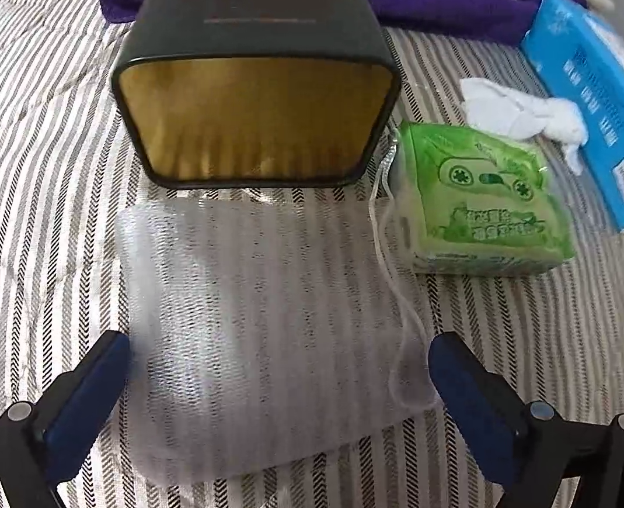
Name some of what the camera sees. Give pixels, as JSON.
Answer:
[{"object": "clear mesh pouch", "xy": [269, 328]}]

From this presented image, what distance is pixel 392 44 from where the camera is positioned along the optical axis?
0.589 ft

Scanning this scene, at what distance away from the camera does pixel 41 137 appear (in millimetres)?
129

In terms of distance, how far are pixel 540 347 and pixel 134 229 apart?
0.170 metres

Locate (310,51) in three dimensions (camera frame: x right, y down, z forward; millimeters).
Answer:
(0, -49, 78)

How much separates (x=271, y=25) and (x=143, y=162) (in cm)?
6.4

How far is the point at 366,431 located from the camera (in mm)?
108

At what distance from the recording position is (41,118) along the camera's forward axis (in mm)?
132

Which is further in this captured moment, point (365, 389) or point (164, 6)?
point (365, 389)

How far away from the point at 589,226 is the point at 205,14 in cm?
20.5

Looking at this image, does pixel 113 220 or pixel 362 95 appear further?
pixel 113 220

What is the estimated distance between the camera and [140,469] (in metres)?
0.092

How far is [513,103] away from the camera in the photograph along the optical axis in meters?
0.164

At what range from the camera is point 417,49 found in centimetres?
18.1

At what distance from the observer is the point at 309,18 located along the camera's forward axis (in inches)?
3.23

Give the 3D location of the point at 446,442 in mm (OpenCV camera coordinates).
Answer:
(49, 67, 109)

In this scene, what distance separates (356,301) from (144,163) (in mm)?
88

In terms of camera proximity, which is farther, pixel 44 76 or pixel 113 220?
pixel 44 76
